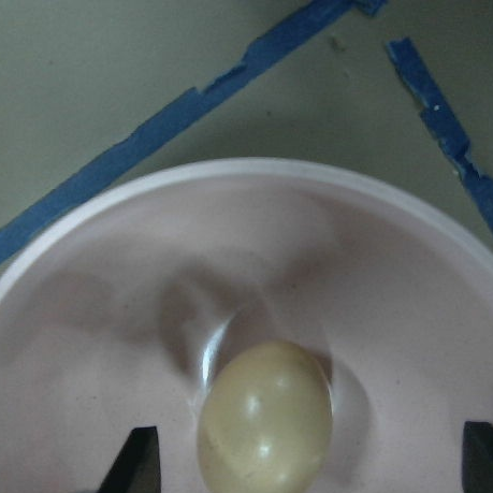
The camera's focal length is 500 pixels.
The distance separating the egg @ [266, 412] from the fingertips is 2.1 centimetres.
